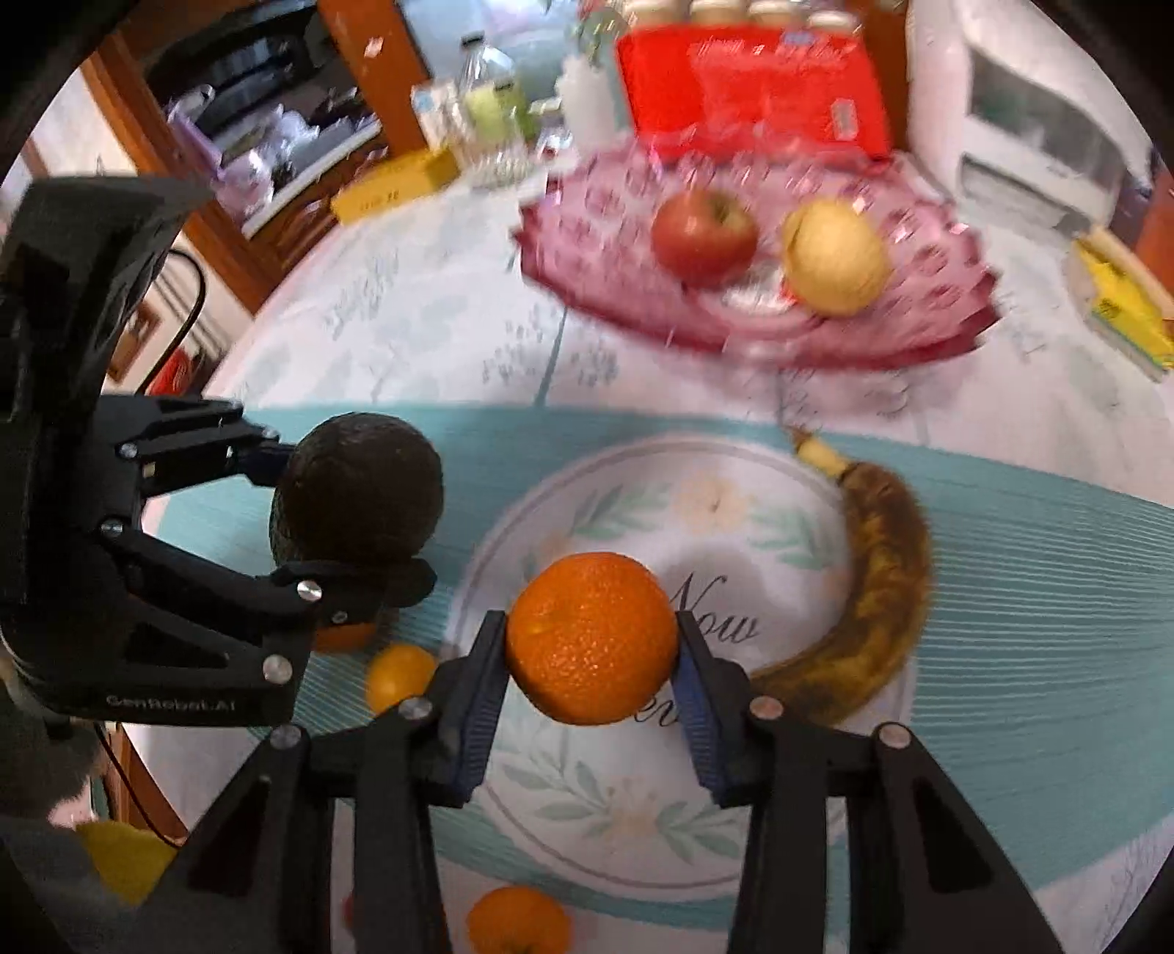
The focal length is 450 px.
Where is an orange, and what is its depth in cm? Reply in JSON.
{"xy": [593, 624], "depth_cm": 9.9}
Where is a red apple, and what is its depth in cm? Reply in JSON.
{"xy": [703, 233], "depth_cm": 21.2}
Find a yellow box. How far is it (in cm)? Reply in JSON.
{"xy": [409, 177], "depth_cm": 42.8}
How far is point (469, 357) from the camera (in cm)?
27.1
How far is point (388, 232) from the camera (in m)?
0.423
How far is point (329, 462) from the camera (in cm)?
11.7
